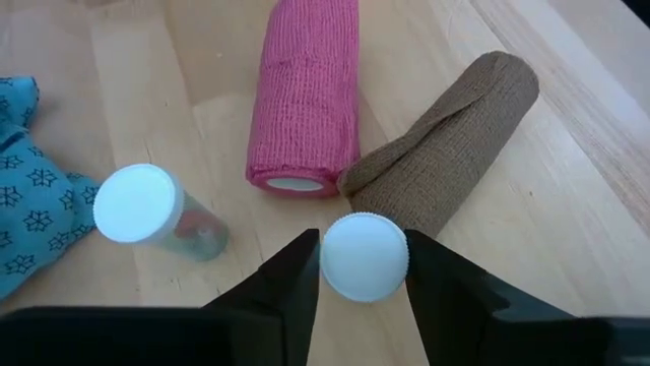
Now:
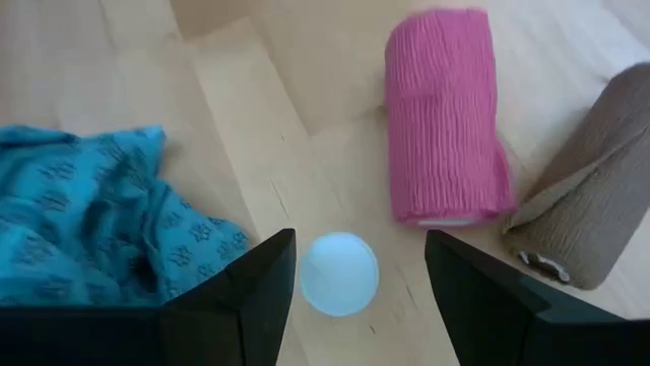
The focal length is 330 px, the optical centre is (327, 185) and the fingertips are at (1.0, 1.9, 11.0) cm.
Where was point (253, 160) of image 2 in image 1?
[132, 124]
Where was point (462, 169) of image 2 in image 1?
[304, 127]
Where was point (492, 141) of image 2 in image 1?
[340, 106]
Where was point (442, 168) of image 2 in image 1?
[284, 125]
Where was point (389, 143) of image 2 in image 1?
[254, 109]
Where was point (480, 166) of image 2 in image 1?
[322, 126]
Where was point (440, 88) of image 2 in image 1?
[295, 55]
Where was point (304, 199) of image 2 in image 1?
[175, 164]
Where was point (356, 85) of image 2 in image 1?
[247, 66]
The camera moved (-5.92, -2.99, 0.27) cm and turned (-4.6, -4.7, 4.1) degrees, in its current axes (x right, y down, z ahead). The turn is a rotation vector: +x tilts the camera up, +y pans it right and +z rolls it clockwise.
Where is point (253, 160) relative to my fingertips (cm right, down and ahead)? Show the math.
Same point in image 1: (132, 124)
Lens distortion: small
With the camera's turn undone = (132, 124) rotated by (4.6, 4.7, -4.1) degrees = (160, 112)
Parallax in x = 160 - 253 = -93 px
Pixels from centre = 160 - 327 = -167 px
Depth = (focal length * move right - pixels from centre * move ahead) / parallax = (330 * (-5.92) - (-167) * 0.27) / (-93) = (-1953.6 - (-45.09)) / (-93) = -1908.51 / (-93) = 20.5 cm
Right of the camera = (x - centre x) * depth / focal length = (253 - 327) * 20.5 / 330 = -4.6 cm
Down from the camera = (y - centre y) * depth / focal length = (160 - 185) * 20.5 / 330 = -1.6 cm
From the fingertips = (right, down, depth) - fingertips = (-4.6, -1.6, 20.5) - (1.0, 1.9, 11.0) = (-5.6, -3.5, 9.5) cm
Between the fingers? no
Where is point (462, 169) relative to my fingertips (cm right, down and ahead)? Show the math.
Same point in image 1: (304, 127)
Lens distortion: small
With the camera's turn undone = (304, 127) rotated by (4.6, 4.7, -4.1) degrees = (326, 100)
Parallax in x = 326 - 462 = -136 px
Pixels from centre = 326 - 327 = -1 px
Depth = (focal length * move right - pixels from centre * move ahead) / parallax = (330 * (-5.92) - (-1) * 0.27) / (-136) = (-1953.6 - (-0.27)) / (-136) = -1953.33 / (-136) = 14.4 cm
Right of the camera = (x - centre x) * depth / focal length = (462 - 327) * 14.4 / 330 = 5.9 cm
Down from the camera = (y - centre y) * depth / focal length = (169 - 185) * 14.4 / 330 = -0.7 cm
From the fingertips = (right, down, depth) - fingertips = (5.9, -0.7, 14.4) - (1.0, 1.9, 11.0) = (4.9, -2.6, 3.4) cm
Between the fingers? no
